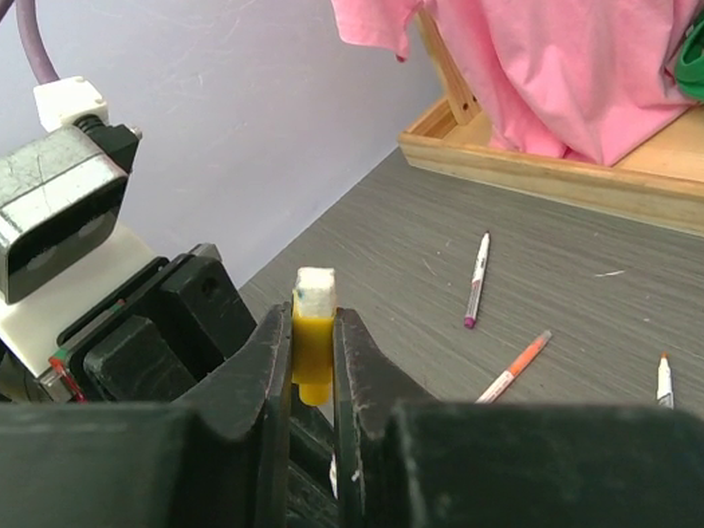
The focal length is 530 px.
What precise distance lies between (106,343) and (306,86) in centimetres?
70.3

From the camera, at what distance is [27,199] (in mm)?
133

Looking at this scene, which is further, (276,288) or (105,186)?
(276,288)

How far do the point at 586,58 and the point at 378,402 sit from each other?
0.572m

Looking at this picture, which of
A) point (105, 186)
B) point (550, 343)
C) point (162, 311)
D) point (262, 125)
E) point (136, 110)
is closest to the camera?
point (105, 186)

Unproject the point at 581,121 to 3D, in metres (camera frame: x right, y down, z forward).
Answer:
(0.244, -0.152, 0.570)

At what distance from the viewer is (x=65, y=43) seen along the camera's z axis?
2.015ft

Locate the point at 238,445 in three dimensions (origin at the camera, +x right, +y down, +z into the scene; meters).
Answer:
(-0.011, 0.018, 0.053)

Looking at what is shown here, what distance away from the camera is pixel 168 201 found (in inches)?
29.26

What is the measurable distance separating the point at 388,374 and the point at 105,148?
120mm

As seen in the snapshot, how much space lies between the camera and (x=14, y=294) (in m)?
0.151

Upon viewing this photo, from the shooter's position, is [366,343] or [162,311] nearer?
[366,343]

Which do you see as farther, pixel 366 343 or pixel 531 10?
pixel 531 10

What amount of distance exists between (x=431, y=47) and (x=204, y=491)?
29.55 inches

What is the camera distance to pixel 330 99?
82.3 cm

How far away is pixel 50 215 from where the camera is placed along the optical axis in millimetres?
133

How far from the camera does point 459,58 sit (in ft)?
1.792

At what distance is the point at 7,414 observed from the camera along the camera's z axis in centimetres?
3.3

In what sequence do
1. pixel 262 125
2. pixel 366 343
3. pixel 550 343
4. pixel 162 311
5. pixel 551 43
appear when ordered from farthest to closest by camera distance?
pixel 262 125, pixel 551 43, pixel 550 343, pixel 162 311, pixel 366 343

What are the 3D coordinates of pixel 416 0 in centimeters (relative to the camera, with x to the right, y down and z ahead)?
(6.5, -26.6, 52.9)

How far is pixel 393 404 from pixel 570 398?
405 millimetres

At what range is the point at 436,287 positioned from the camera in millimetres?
594

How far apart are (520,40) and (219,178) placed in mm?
450
